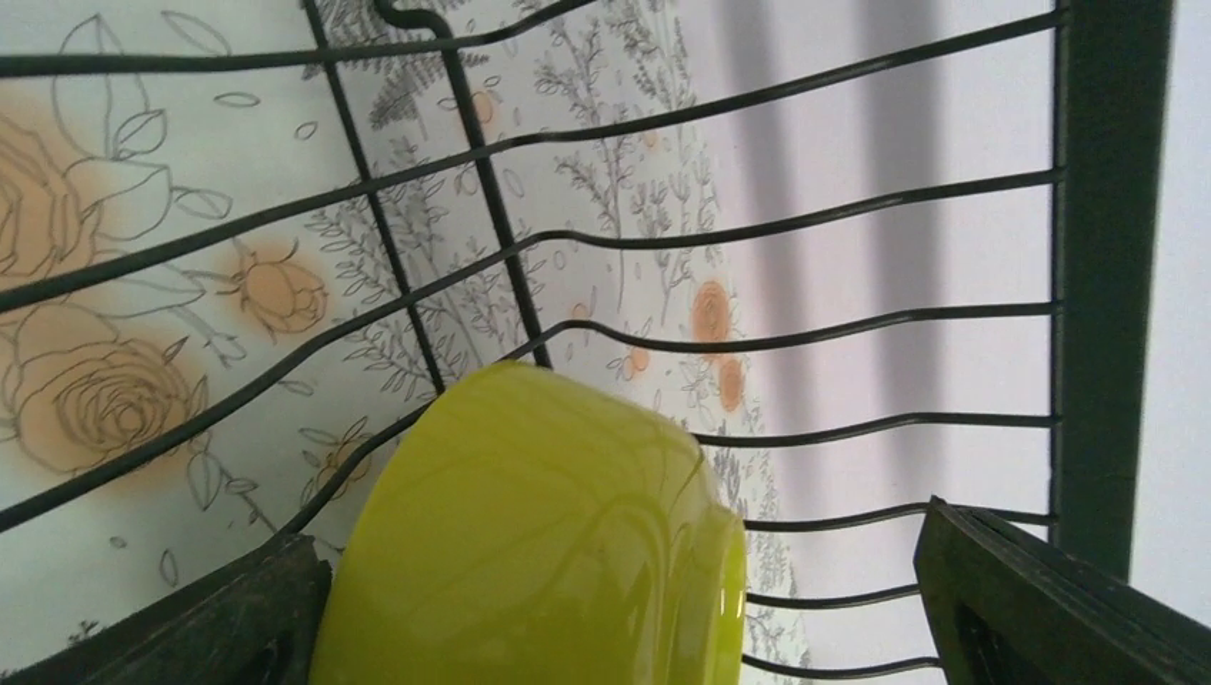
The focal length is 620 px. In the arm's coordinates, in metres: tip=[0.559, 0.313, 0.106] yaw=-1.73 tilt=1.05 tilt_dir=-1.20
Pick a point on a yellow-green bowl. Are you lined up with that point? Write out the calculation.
Yellow-green bowl: at (540, 570)
Where the gripper would land if it went straight down: (316, 492)
Offset right in the image ≈ -0.016 m (measured parallel to the ground, though from here the point appears right of the landing spot)
Offset up in the image ≈ 0.004 m
Image right, in the arm's axes = (cos(yaw), sin(yaw)) = (cos(-1.73), sin(-1.73)) = (-0.159, -0.987)
Image up, in the arm's axes = (-sin(yaw), cos(yaw)) = (0.987, -0.159)
Move = offset right · image right + offset up · image up = -0.016 · (-0.159, -0.987) + 0.004 · (0.987, -0.159) = (0.006, 0.015) m
Target = tip + move = (0.559, 0.313) + (0.006, 0.015) = (0.565, 0.328) m
Length of the move = √(0.006² + 0.015²) = 0.016 m
Lined up (within 0.02 m)? 0.016 < 0.02, so yes
